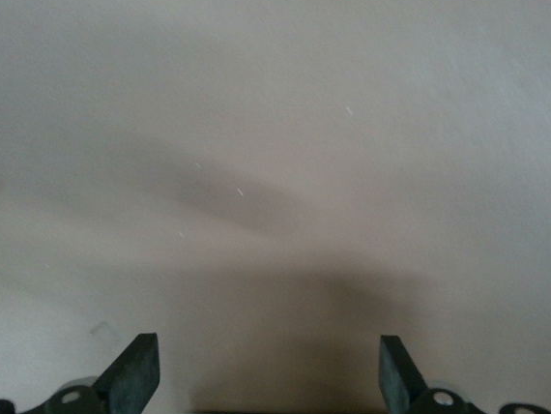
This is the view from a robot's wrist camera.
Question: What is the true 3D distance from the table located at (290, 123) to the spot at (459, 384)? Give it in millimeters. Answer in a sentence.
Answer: The 3D distance between the table located at (290, 123) and the spot at (459, 384) comes to 267 millimeters.

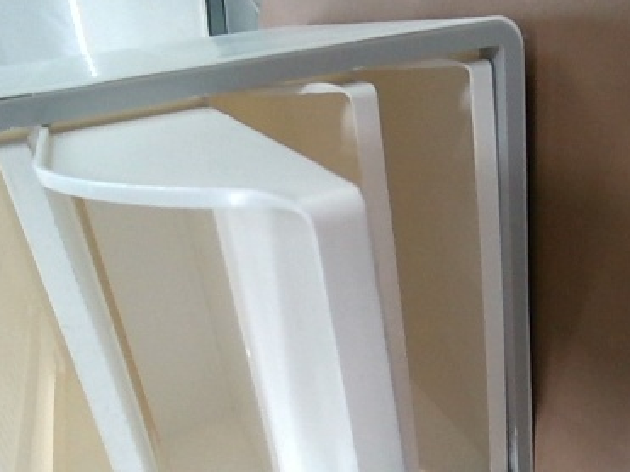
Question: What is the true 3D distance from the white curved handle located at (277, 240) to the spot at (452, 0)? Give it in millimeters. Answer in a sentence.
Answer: The 3D distance between the white curved handle located at (277, 240) and the spot at (452, 0) comes to 279 millimeters.

